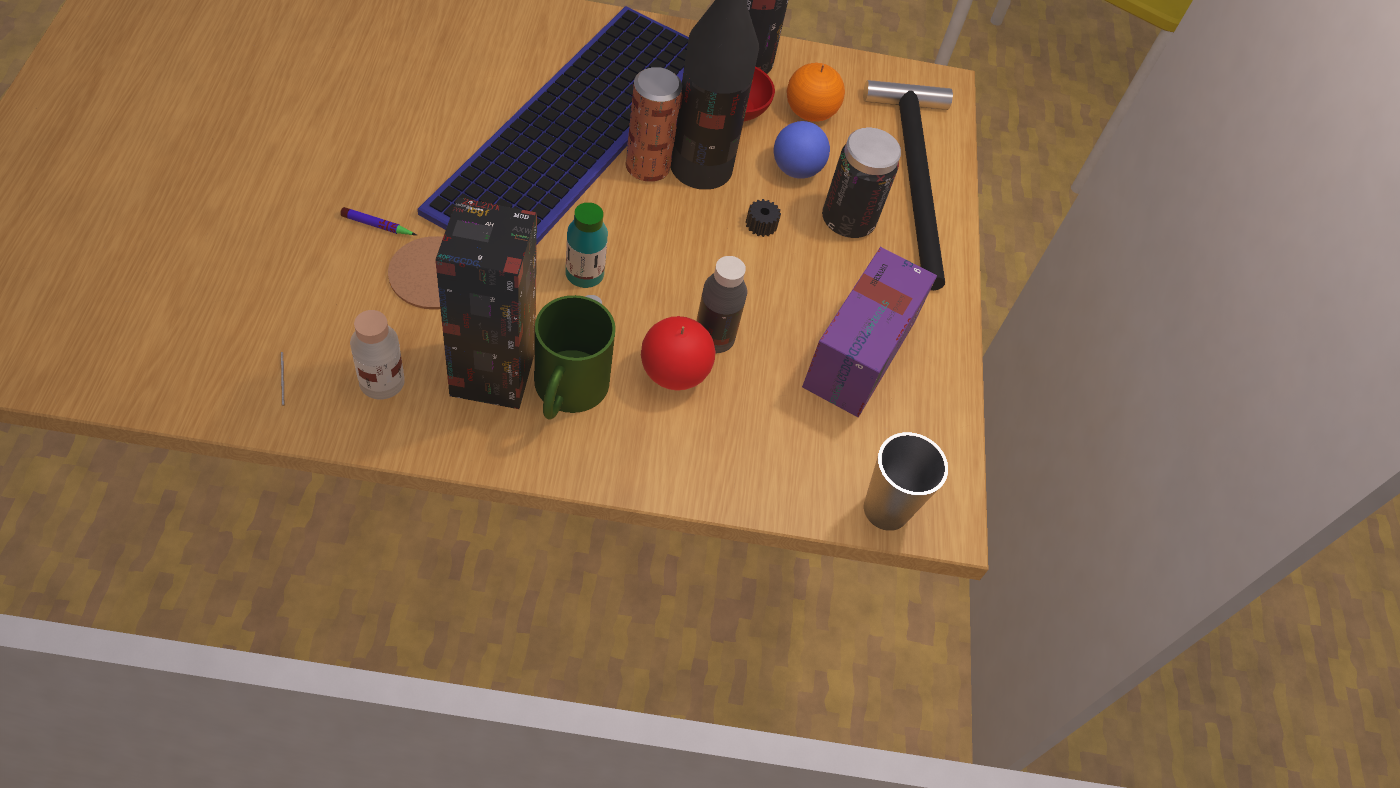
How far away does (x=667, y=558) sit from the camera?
187.9 centimetres

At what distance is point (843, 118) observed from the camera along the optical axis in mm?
1448

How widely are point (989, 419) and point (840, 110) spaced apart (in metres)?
0.725

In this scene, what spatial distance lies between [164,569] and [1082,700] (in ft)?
4.412

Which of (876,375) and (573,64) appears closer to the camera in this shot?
(876,375)

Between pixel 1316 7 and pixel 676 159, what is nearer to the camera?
pixel 1316 7

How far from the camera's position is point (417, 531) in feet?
6.065

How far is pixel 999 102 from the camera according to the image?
101.92 inches

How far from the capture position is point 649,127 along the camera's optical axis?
49.97 inches

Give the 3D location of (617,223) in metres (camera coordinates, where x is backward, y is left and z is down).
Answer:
(-1.307, 0.094, -0.195)

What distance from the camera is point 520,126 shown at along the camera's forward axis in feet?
4.416

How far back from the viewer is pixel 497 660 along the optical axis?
175.1 cm

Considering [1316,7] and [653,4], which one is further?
[653,4]

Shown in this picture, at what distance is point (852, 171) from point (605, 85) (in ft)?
1.132

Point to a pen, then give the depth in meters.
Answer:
(374,221), 1.251 meters

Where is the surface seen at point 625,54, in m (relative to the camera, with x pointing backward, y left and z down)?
(-1.437, 0.093, -0.426)

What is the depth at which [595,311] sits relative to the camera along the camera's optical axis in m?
1.135

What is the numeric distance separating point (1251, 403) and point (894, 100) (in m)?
0.587
